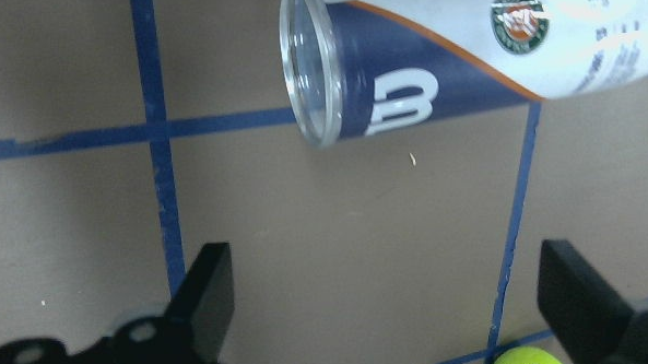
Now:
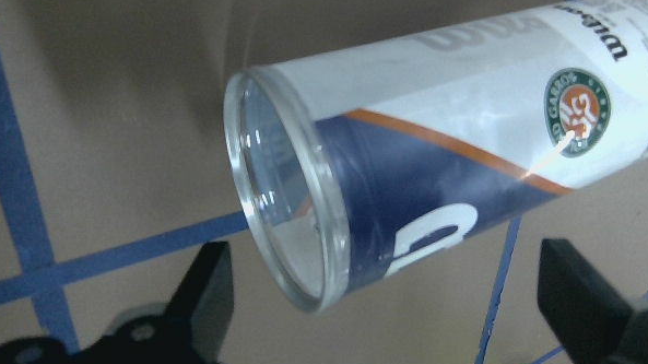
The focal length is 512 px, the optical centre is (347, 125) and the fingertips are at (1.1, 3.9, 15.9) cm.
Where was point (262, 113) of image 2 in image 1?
[305, 19]
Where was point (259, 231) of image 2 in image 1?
[295, 102]
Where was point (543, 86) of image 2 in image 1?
[491, 1]
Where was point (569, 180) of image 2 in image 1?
[517, 77]
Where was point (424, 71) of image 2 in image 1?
out of view
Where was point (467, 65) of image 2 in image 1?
out of view
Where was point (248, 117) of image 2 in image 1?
[296, 22]
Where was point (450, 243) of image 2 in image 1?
[423, 108]
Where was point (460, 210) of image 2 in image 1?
[423, 75]
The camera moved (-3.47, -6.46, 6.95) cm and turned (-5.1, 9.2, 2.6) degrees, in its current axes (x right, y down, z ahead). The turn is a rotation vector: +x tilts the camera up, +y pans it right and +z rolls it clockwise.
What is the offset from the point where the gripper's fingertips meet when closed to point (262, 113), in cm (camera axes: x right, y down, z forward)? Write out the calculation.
Same point in image 1: (305, 19)
Lens distortion: small
Without the rotation = (305, 19) rotated by (5.1, -9.2, -2.6) degrees = (212, -29)
Parallax in y = -29 − 113 = -142 px
Pixels from centre = -29 − 125 = -154 px
Depth = (focal length × move down − pixels from centre × move ahead) / parallax = (512 × (-6.46) − (-154) × 6.95) / (-142) = (-3307.52 − (-1070.3)) / (-142) = -2237.22 / (-142) = 15.8 cm
Right of the camera = (x − centre x) × depth / focal length = (262 − 347) × 15.8 / 512 = -2.6 cm
Down from the camera = (y − centre y) × depth / focal length = (113 − 125) × 15.8 / 512 = -0.4 cm
From the fingertips = (right, down, depth) − fingertips = (-2.6, -0.4, 15.8) − (1.1, 3.9, 15.9) = (-3.7, -4.3, -0.1) cm
Between the fingers? no
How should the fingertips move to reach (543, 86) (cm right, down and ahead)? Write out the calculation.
Same point in image 1: (491, 1)
Lens distortion: small
Without the rotation = (491, 1) rotated by (5.1, -9.2, -2.6) degrees = (401, -48)
Parallax in x = 401 − 543 = -142 px
Pixels from centre = 401 − 347 = 54 px
Depth = (focal length × move right − pixels from centre × move ahead) / parallax = (512 × (-3.47) − 54 × 6.95) / (-142) = (-1776.64 − 375.3) / (-142) = -2151.94 / (-142) = 15.2 cm
Right of the camera = (x − centre x) × depth / focal length = (543 − 347) × 15.2 / 512 = 5.8 cm
Down from the camera = (y − centre y) × depth / focal length = (86 − 125) × 15.2 / 512 = -1.2 cm
From the fingertips = (right, down, depth) − fingertips = (5.8, -1.2, 15.2) − (1.1, 3.9, 15.9) = (4.7, -5.1, -0.7) cm
Between the fingers? no
